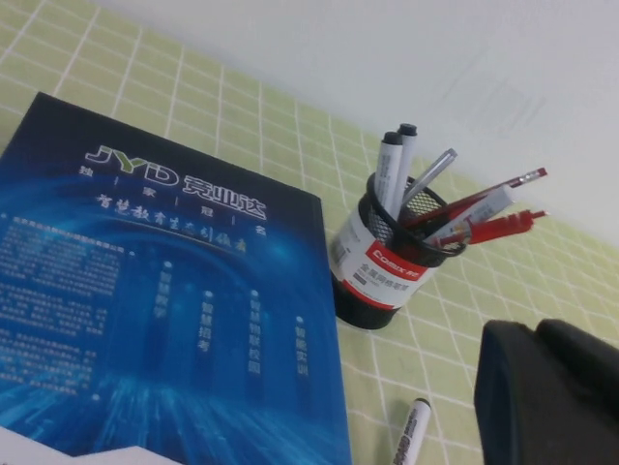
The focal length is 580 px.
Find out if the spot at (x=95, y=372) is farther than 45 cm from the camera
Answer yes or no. no
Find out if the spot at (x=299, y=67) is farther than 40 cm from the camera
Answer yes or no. yes
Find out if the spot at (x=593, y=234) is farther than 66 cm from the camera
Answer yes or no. yes
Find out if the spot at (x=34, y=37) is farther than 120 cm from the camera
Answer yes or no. no
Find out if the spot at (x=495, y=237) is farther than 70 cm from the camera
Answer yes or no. no
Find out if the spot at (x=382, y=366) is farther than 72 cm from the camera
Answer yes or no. no
